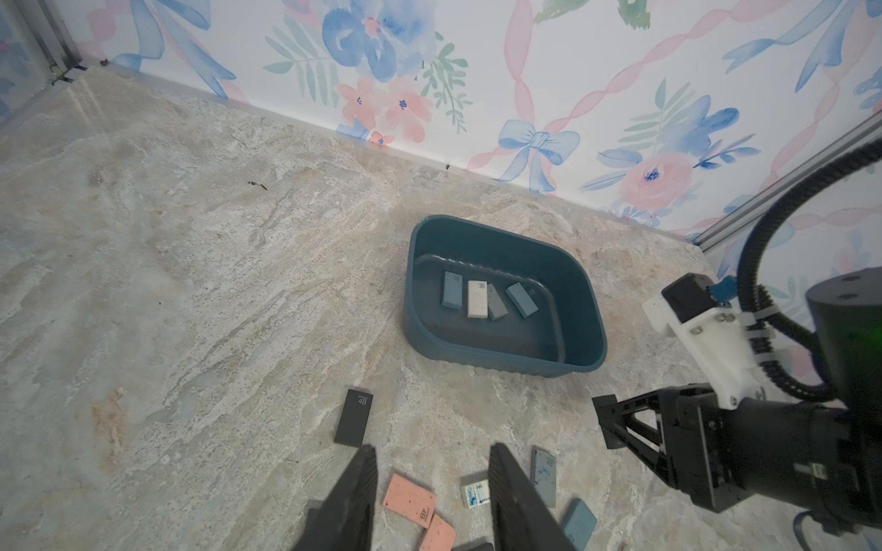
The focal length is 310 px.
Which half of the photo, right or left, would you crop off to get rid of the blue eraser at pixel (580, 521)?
Right
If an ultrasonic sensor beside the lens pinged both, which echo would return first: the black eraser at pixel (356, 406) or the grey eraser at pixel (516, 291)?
The black eraser
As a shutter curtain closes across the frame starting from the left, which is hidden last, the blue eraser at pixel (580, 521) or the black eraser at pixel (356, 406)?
The blue eraser
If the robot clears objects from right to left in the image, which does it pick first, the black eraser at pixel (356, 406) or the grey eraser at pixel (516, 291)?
The grey eraser
